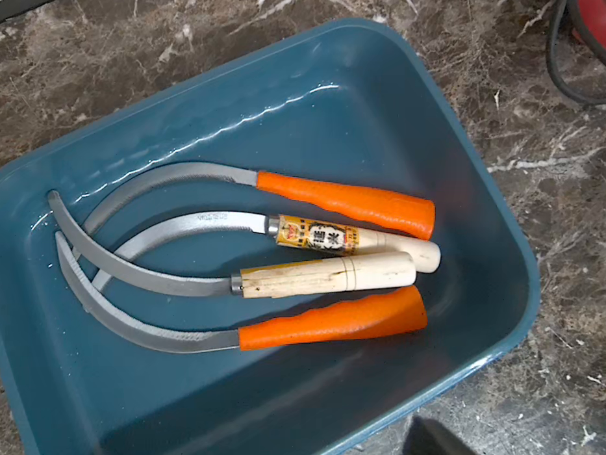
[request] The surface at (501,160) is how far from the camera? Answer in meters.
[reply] I'd estimate 0.444 meters.
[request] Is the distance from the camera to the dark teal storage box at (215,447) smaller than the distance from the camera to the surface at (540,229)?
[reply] Yes.
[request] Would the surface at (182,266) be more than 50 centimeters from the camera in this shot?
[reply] No.
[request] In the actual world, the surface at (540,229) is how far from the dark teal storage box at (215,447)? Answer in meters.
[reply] Best guess: 0.324 meters.
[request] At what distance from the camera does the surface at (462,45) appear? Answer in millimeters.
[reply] It's 454 millimeters away.
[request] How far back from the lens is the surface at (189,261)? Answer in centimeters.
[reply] 34.7 centimeters from the camera.
